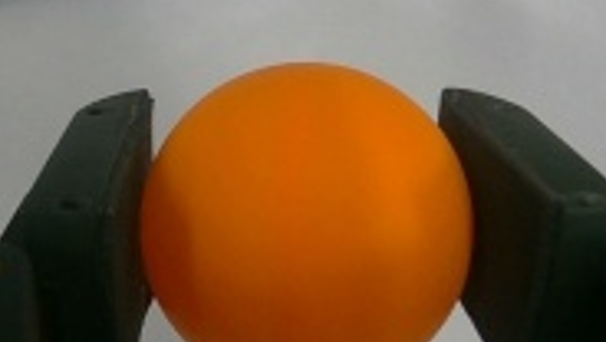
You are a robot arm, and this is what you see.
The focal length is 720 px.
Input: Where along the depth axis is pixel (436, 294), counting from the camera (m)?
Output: It's 0.089 m away.
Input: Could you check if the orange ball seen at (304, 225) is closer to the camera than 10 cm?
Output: yes
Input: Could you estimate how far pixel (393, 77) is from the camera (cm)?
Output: About 26.8 cm from the camera.
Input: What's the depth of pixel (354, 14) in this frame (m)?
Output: Its depth is about 0.268 m.
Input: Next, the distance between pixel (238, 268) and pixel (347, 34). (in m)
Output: Just about 0.195 m.
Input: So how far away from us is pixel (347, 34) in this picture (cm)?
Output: It's 26.8 cm away.
